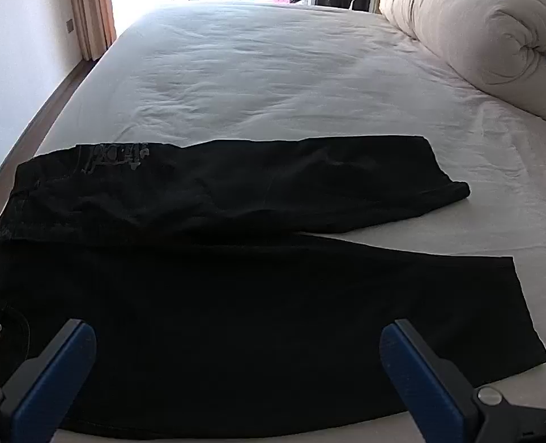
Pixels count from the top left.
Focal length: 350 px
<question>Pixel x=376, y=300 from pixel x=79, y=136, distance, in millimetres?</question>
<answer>570 millimetres</answer>
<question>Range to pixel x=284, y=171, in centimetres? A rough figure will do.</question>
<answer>47 centimetres</answer>
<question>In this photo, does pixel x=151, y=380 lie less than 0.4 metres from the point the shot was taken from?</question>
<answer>yes</answer>
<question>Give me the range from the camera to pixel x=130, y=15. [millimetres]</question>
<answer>2761 millimetres</answer>
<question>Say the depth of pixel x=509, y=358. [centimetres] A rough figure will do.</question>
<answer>35 centimetres</answer>
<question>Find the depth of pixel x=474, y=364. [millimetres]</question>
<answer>341 millimetres</answer>
